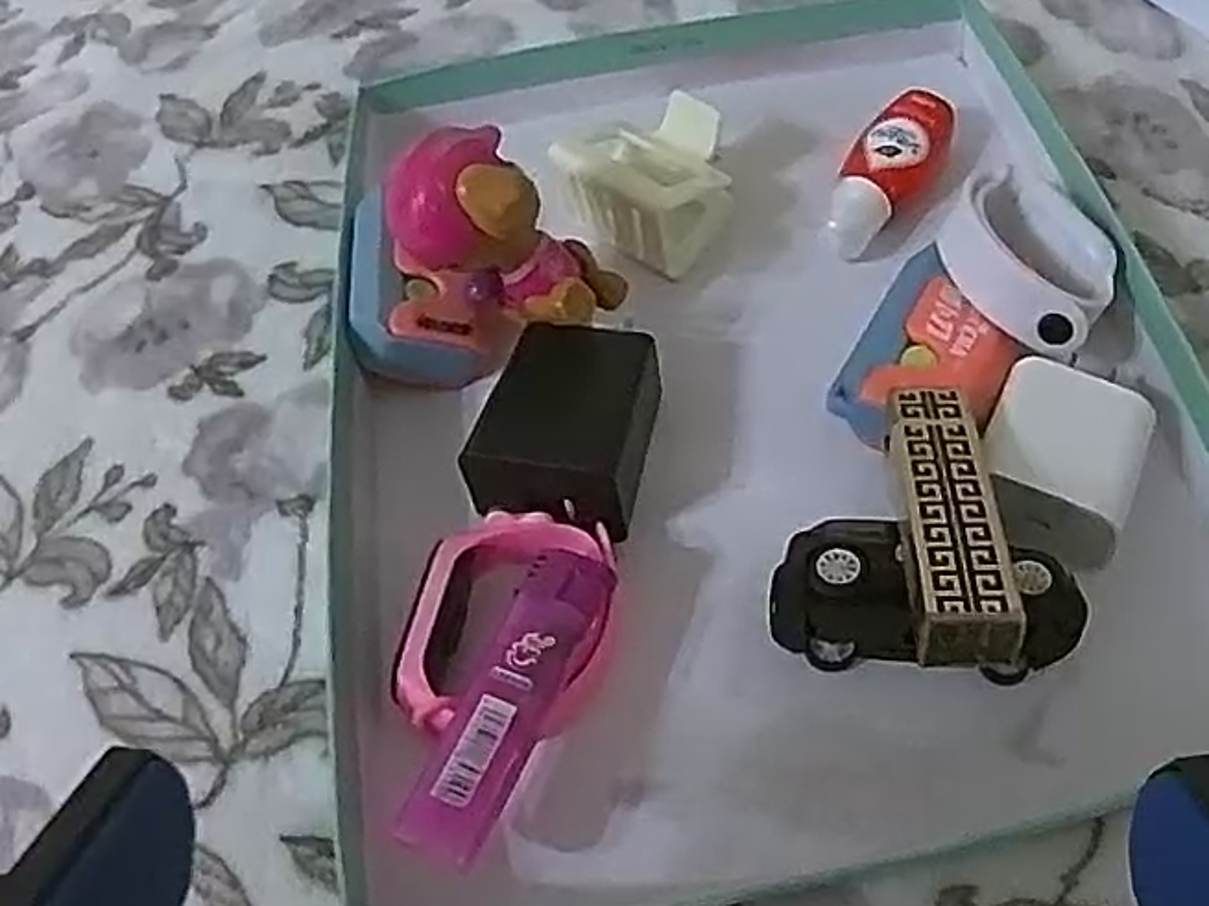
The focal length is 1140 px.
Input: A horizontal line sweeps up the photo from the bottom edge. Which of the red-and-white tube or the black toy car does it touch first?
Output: the black toy car
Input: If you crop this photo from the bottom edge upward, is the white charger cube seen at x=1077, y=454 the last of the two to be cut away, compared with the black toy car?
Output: yes
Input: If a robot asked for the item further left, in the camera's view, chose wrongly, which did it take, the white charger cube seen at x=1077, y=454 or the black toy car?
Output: the white charger cube
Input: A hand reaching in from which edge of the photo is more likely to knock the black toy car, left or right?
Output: right
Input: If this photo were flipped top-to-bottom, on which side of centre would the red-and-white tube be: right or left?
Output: right
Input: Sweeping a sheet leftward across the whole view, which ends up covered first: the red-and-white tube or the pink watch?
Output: the red-and-white tube
